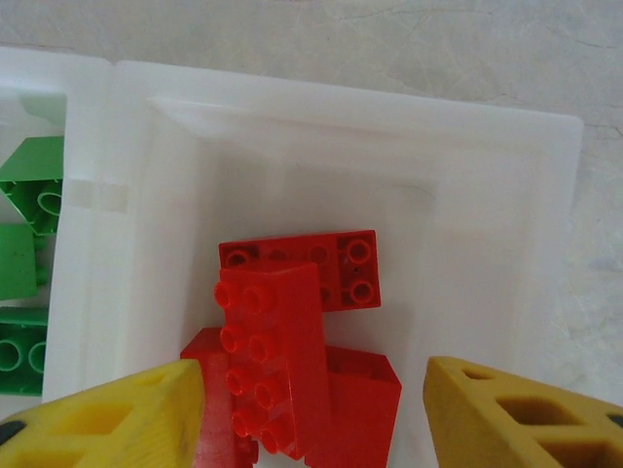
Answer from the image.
Operator: i need the depth for the long red brick seen at (273, 362)
In cm, please. Round it.
Robot: 13
Operator: Judging by depth only, is the spot at (511, 210) nearer to the viewer than the red container seen at (467, 224)?
Robot: Yes.
Operator: Tell me how far into the scene the spot at (428, 243) sits, measured from the camera. In cm, please. Round it.
Robot: 17
Operator: Is the spot at (590, 190) or the spot at (165, 350) the nearer one?
Robot: spot at (165, 350)
Operator: Camera-to-spot at (213, 228) range? In cm, please. Round it.
Robot: 17
